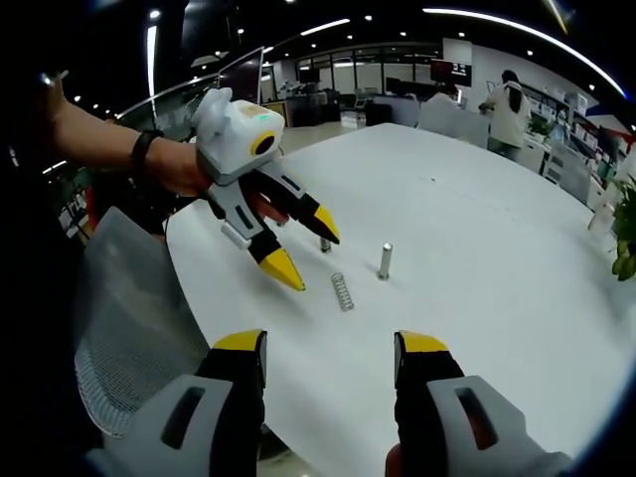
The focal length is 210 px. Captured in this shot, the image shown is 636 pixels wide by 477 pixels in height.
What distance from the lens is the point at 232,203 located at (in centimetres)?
18.0

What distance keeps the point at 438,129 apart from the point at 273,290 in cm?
129.9

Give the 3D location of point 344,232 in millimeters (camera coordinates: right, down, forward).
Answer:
(32, -19, 362)

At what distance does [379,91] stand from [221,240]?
239.21 inches

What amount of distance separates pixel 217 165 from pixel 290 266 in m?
0.114

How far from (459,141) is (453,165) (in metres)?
0.422

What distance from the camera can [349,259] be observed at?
31.4 centimetres

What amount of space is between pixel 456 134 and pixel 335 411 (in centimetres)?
139.4

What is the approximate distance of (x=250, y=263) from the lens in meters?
0.325

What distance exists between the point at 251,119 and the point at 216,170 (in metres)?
0.055

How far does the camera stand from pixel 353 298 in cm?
26.4

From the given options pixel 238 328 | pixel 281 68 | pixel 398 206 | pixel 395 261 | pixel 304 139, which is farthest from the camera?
pixel 281 68

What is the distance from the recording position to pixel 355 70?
14.031 ft

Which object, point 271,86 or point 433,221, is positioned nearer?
point 433,221

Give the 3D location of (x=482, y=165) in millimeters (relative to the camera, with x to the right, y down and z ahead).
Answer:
(570, -283, 574)

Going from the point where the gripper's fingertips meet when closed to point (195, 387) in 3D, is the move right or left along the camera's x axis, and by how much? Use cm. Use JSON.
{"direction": "left", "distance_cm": 5.0}

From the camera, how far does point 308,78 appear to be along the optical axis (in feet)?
13.366

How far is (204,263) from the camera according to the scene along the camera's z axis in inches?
13.18

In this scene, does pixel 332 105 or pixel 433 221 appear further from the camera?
pixel 332 105

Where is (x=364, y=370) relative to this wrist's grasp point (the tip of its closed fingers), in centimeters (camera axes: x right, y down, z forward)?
(3.7, 7.4, 6.7)

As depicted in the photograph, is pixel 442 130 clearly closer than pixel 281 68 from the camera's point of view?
Yes

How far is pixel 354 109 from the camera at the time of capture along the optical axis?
4.571 meters

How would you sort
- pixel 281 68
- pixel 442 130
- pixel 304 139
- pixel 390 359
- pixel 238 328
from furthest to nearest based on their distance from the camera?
pixel 281 68
pixel 304 139
pixel 442 130
pixel 238 328
pixel 390 359

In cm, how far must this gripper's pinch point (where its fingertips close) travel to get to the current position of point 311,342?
11.3

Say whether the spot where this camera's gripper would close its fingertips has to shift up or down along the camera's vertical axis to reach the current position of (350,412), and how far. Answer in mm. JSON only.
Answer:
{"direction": "down", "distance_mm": 108}

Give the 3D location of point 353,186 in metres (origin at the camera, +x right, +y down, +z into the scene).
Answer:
(0.064, -0.133, 0.481)

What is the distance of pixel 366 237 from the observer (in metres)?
0.346
